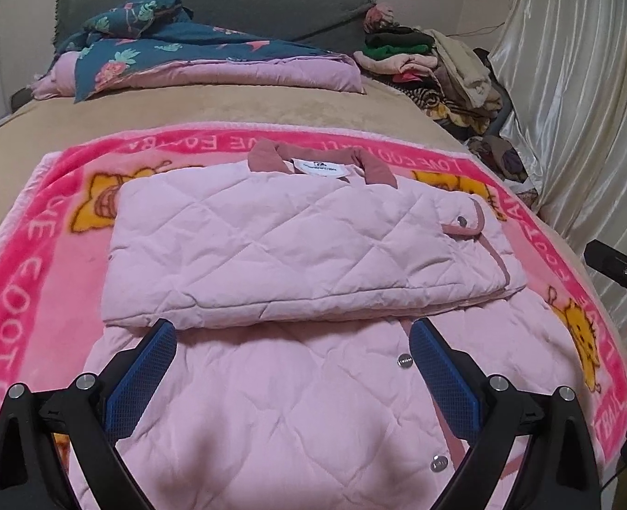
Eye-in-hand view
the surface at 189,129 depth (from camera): 51.3 cm
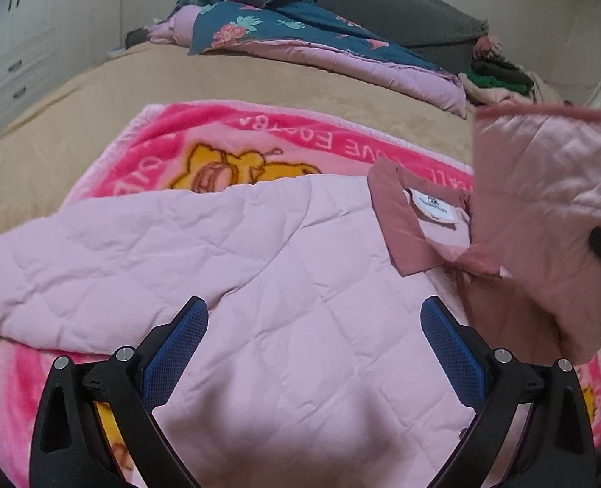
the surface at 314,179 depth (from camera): 32.8 cm
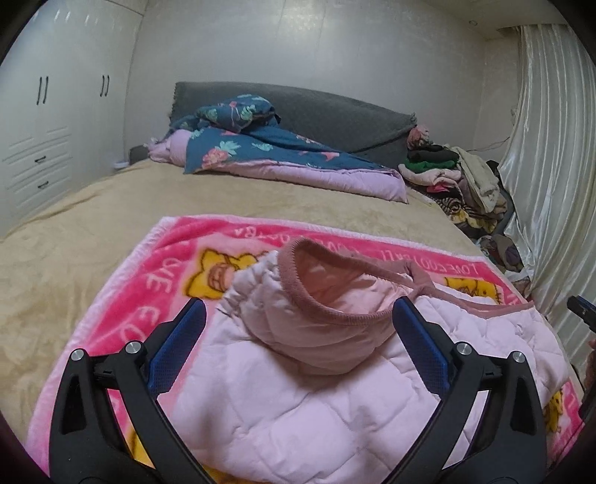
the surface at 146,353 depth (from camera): 6.1 cm
